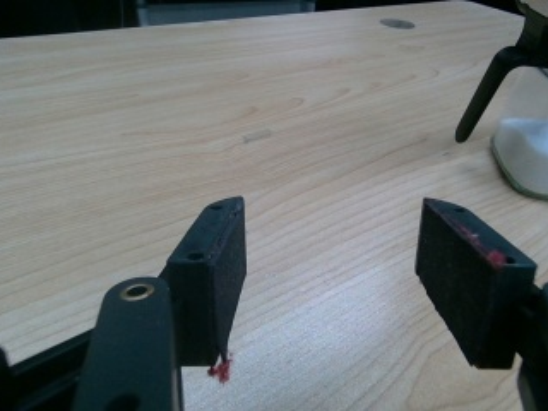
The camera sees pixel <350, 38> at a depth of 43.8 cm.
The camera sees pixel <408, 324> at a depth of 14.9 cm.
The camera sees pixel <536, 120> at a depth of 20.2 cm.
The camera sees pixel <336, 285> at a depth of 16.4 cm.
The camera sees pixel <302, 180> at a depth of 22.2 cm.
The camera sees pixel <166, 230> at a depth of 18.7 cm.
